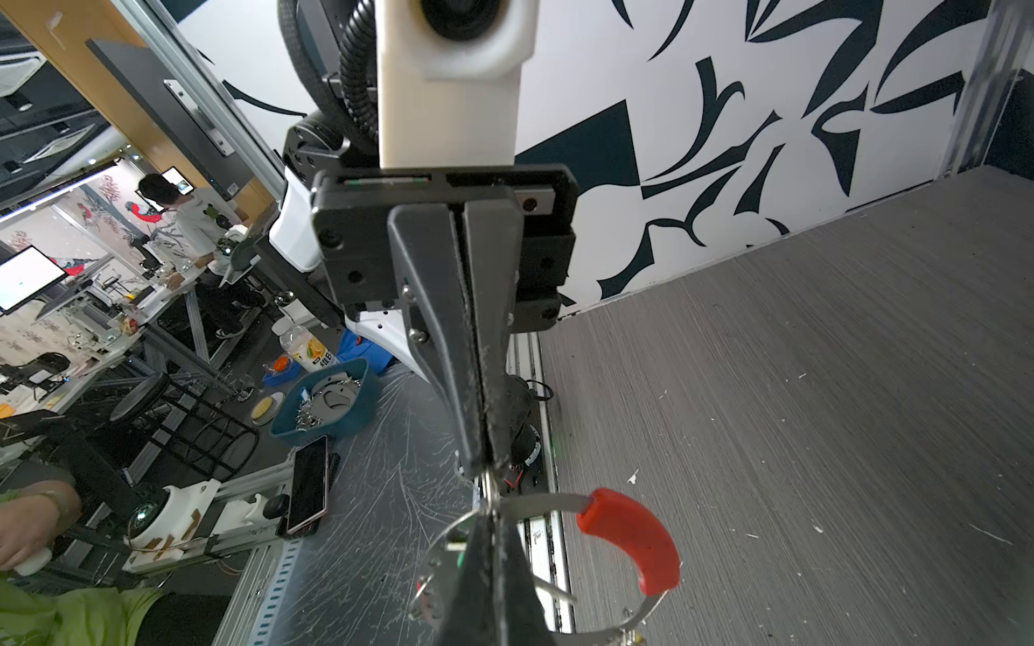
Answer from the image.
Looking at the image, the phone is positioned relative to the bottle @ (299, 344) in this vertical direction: down.
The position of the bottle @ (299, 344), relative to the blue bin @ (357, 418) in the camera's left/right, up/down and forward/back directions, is 167 mm to the left, 137 mm up and 95 mm forward.
